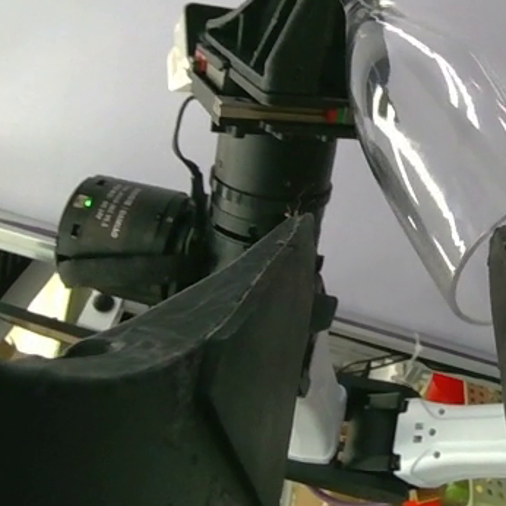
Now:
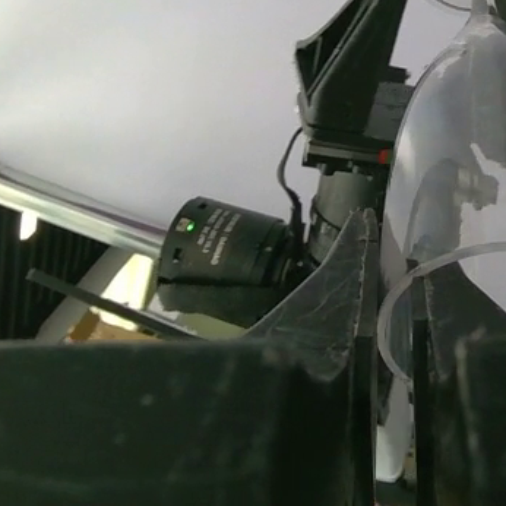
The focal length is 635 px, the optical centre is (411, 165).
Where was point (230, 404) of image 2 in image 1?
on the gripper
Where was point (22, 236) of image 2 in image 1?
out of view
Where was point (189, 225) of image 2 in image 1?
moved
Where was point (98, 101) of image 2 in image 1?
[16, 111]
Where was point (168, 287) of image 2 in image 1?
moved
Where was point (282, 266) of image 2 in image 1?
moved
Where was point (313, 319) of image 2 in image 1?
on the gripper
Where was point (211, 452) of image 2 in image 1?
on the gripper
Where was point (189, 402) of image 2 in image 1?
on the gripper
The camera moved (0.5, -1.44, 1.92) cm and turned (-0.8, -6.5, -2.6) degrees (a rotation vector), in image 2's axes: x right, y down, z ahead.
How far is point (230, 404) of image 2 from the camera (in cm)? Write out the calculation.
Same point in image 1: it moves with the camera, so can't triangulate
Estimated depth ≈ 3.2 cm
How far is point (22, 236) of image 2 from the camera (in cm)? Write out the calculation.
Same point in image 1: out of view, so can't triangulate
Estimated depth ≈ 335.2 cm
